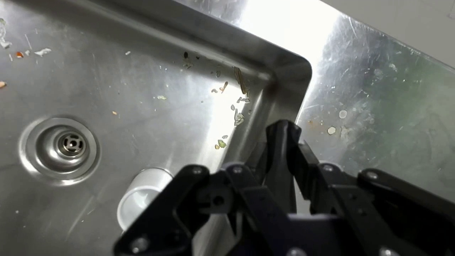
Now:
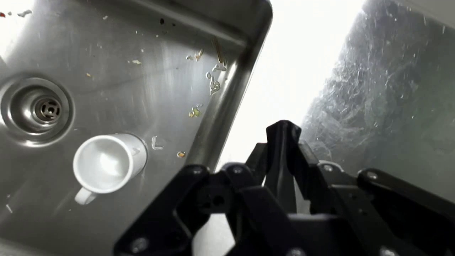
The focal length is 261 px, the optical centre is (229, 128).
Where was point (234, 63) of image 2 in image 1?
[259, 95]
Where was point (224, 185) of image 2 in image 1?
on the gripper
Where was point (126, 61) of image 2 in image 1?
[152, 97]
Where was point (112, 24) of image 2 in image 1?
[135, 59]
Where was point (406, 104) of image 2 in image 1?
[427, 149]
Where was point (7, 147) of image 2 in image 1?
[36, 188]
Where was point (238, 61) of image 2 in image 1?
[264, 93]
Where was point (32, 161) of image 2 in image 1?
[63, 200]
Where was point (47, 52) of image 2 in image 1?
[70, 92]
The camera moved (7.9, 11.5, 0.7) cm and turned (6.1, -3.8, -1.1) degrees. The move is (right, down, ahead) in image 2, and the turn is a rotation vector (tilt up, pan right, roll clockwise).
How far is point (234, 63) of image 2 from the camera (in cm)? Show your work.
Match in image 1: (259, 95)
Lens distortion: small
With the camera's turn undone = (259, 95) rotated by (-6.1, 3.8, 1.1) degrees = (277, 124)
Shift in y = 124 - 63 = 61 px
Pixels from centre = 124 - 128 = -4 px
Depth = (focal length * move down - pixels from centre * move ahead) / shift = (261 * 11.5 - (-4) * 0.7) / 61 = (3001.5 - (-2.8)) / 61 = 3004.3 / 61 = 49.3 cm
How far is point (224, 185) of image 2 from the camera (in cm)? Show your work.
Match in image 1: it moves with the camera, so can't triangulate
Estimated depth ≈ 12.1 cm
